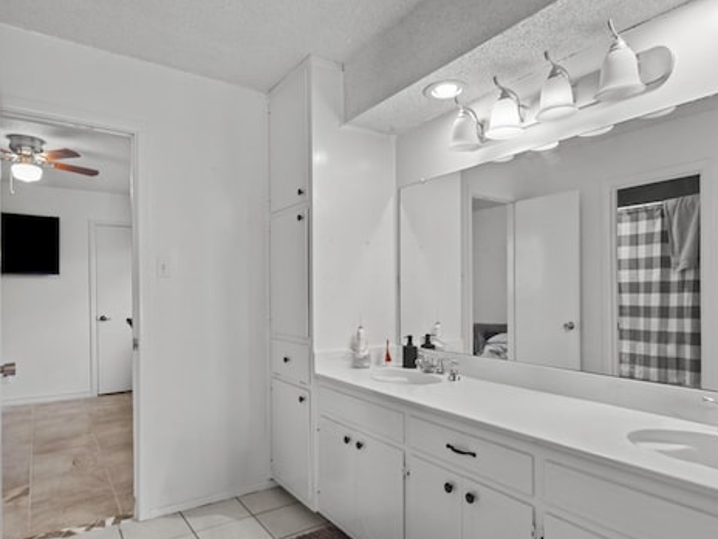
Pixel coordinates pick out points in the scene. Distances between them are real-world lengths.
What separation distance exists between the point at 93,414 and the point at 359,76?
411 centimetres

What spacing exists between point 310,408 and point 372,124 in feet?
5.15

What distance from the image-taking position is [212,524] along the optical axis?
243 cm

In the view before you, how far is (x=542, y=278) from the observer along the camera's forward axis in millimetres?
1985

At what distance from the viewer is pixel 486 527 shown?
1.47 metres

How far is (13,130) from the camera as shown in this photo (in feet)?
11.1

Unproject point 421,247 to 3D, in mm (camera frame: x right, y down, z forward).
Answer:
(352, -121, 2648)

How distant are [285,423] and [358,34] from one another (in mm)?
2101

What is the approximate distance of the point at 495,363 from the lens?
7.10 ft

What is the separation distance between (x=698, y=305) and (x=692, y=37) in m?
0.85

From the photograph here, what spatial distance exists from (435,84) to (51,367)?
16.8 feet

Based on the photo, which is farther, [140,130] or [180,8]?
[140,130]

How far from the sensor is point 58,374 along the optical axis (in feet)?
17.0

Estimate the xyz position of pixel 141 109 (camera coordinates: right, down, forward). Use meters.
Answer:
(-1.17, -0.86, 2.63)

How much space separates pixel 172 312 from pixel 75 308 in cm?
345

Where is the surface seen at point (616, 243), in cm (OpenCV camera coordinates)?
(94, -9, 172)

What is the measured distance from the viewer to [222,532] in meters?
2.34

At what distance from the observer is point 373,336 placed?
106 inches

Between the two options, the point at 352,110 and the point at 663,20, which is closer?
the point at 663,20

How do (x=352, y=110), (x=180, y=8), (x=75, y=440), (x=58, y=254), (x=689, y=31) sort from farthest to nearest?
1. (x=58, y=254)
2. (x=75, y=440)
3. (x=352, y=110)
4. (x=180, y=8)
5. (x=689, y=31)

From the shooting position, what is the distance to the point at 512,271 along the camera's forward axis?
2133 millimetres

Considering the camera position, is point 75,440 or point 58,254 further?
point 58,254

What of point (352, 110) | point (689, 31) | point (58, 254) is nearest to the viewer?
point (689, 31)
